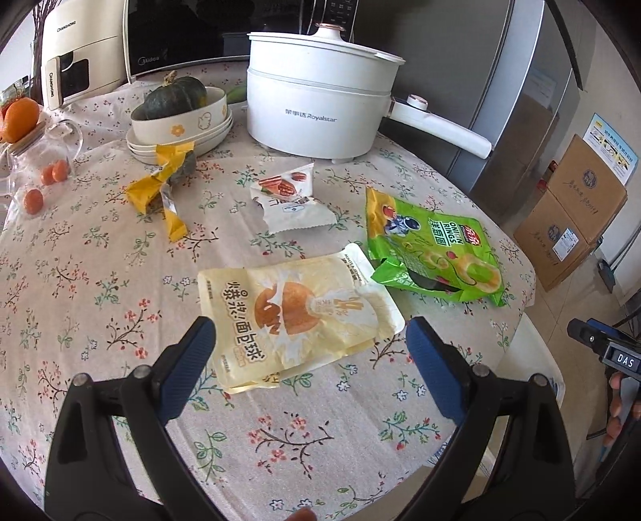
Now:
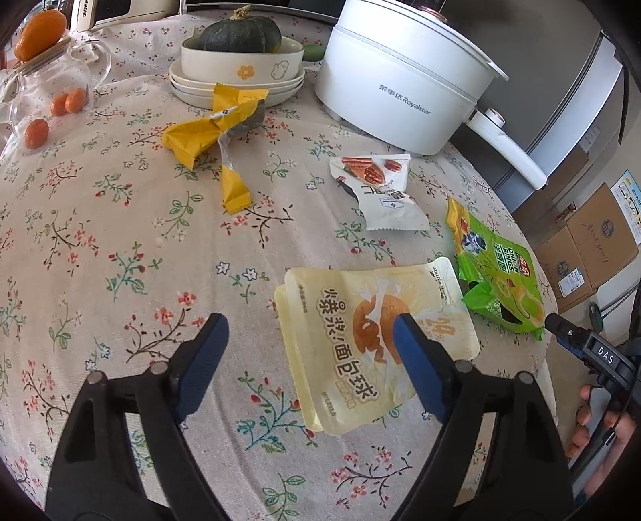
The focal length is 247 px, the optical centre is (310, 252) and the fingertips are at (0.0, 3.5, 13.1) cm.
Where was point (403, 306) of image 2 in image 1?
[306, 290]
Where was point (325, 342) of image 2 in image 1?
[227, 320]
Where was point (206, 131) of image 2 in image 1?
[152, 185]
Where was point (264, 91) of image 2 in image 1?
[192, 143]
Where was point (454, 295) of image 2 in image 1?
[368, 275]
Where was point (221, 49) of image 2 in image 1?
[156, 116]
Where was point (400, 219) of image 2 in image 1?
[302, 219]
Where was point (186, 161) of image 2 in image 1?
[141, 209]
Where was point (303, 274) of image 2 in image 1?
[211, 273]
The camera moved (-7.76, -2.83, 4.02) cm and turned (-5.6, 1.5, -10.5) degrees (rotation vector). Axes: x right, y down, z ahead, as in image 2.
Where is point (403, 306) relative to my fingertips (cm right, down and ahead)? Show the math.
In image 1: (306, 290)
Lens distortion: small
With the camera's turn undone = (306, 290) rotated by (5.6, -1.5, 10.5) degrees = (295, 264)
Disparity in x = 295 - 403 = -108 px
Pixels from centre = 295 - 310 = -15 px
Depth = (focal length * move right - pixels from centre * move ahead) / disparity = (247 * (-7.76) - (-15) * 4.02) / (-108) = (-1916.72 - (-60.3)) / (-108) = -1856.42 / (-108) = 17.2 cm
Right of the camera ~ 7.0 cm
Down from the camera ~ 4.1 cm
From the fingertips = (right, down, depth) - fingertips = (7.0, 4.1, 17.2) - (0.0, 3.5, 13.1) = (7.0, 0.6, 4.1) cm
Would the fingertips close on that exact spot? no
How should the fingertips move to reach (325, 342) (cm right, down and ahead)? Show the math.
In image 1: (227, 320)
Lens distortion: too large to triangulate
Depth ~ 12.6 cm
Right of the camera ~ 0.8 cm
Down from the camera ~ 4.8 cm
From the fingertips = (right, down, depth) - fingertips = (0.8, 4.8, 12.6) - (0.0, 3.5, 13.1) = (0.8, 1.3, -0.5) cm
Would the fingertips close on that exact spot? maybe
